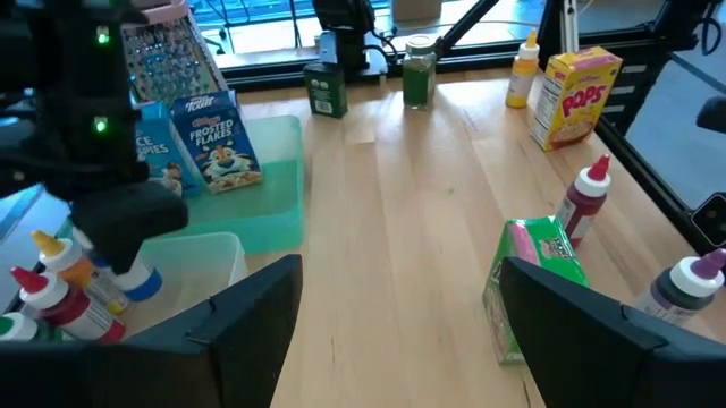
Sorting items by how far they are from the camera, farthest first, does the jar at (x=420, y=61) come after the lid at (x=593, y=177)?
no
If a strip of tape covers one side edge of the picture far enough to hide the jar at (x=420, y=61) but not the lid at (x=593, y=177), which edge is it on: left or right?
left
If a function returns true when its first argument is farther from the camera, does `check(the jar at (x=420, y=61), the lid at (x=593, y=177))` return true?
yes
Which side of the image, left or right, is farther from the box at (x=581, y=74)?
left
Would a gripper starting at the left edge of the image have more or less risk of hitting the box at (x=581, y=74) than one at the right edge?
less
Cropping away the upper part of the picture bit by bit, which of the jar at (x=420, y=61) or the lid at (x=593, y=177) is the last to remain?
the lid
